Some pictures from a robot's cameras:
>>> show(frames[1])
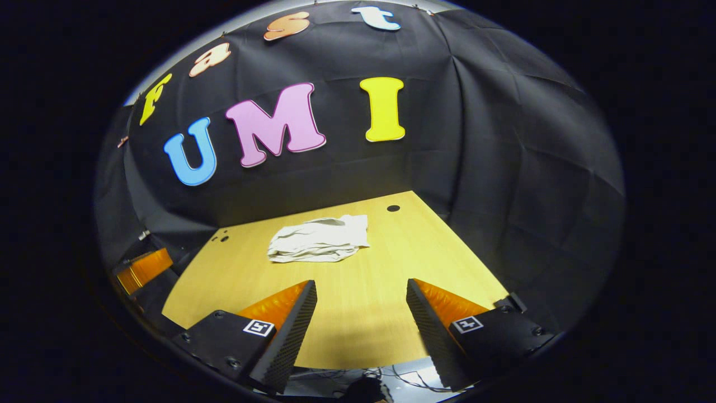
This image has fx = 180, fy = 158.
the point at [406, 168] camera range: 30.8 inches.
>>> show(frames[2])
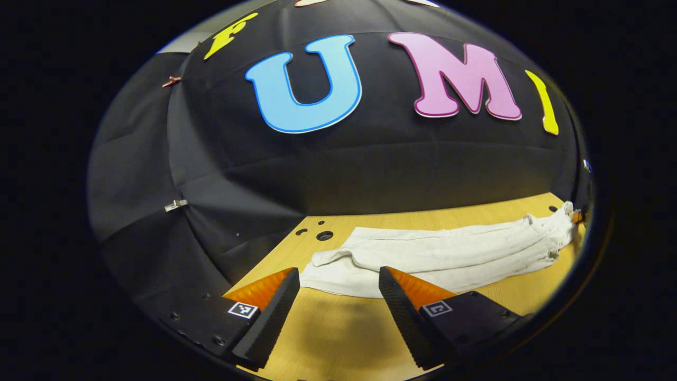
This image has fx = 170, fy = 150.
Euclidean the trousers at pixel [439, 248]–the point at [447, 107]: 14.6 inches.
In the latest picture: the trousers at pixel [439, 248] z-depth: 12.0 inches.
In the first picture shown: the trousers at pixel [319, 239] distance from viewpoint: 22.3 inches.
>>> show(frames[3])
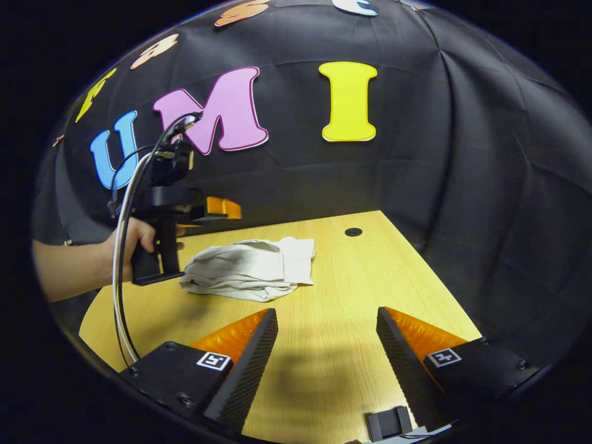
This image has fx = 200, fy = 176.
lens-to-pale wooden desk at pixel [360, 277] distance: 16.3 inches.
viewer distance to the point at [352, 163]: 23.1 inches.
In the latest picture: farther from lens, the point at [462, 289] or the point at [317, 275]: The point at [462, 289].
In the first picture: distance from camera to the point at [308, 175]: 28.4 inches.
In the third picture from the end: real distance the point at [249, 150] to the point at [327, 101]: 14.9 inches.
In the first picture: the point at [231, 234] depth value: 29.3 inches.
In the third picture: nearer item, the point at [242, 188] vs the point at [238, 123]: The point at [238, 123].
